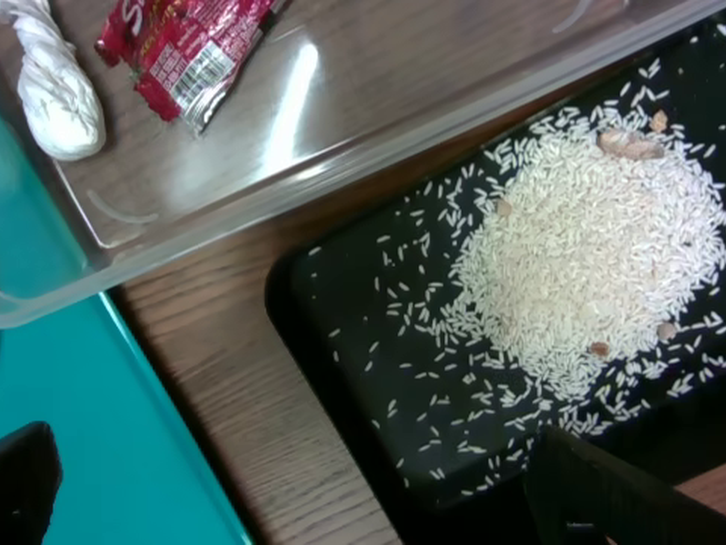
How far sideways must you move the gripper to be aligned with the black tray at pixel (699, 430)?
A. right: 8.2 in
B. left: 8.2 in
Answer: A.
What is the depth gap between the gripper fingertips and the black tray, along the approach direction only?
A. 4.8 in
B. 9.0 in
Answer: A.
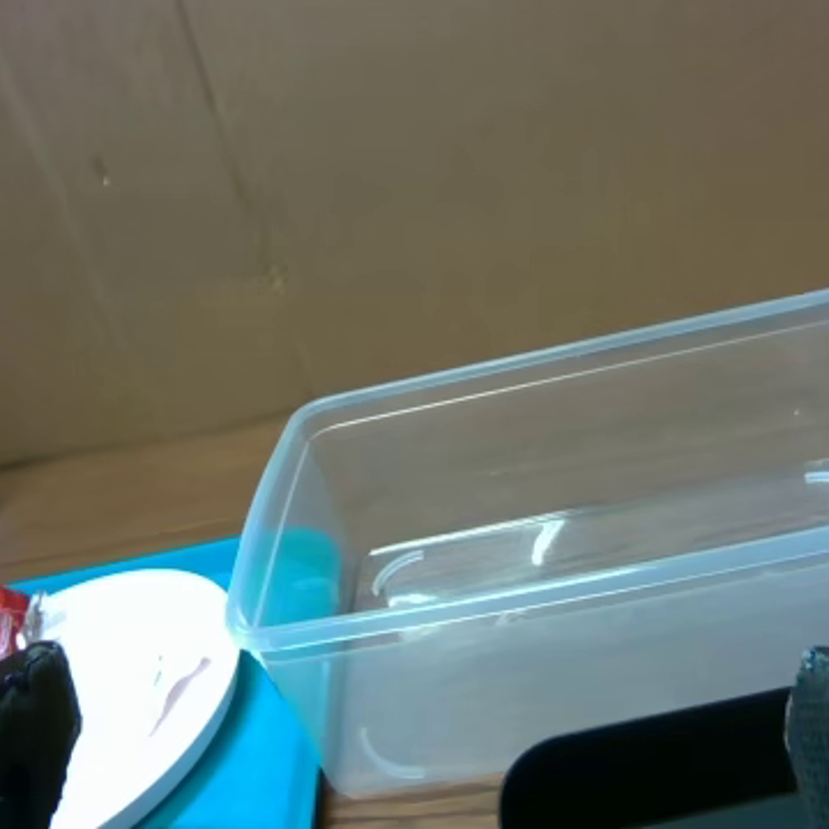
How far sideways must you move the gripper to be aligned with the teal tray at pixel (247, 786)?
A. right: 3.0 in
B. left: 3.0 in
Answer: B.
What is the depth gap between the gripper fingertips and the teal tray, along the approach direction only?
A. 9.4 in
B. 5.7 in
C. 3.4 in
Answer: B.
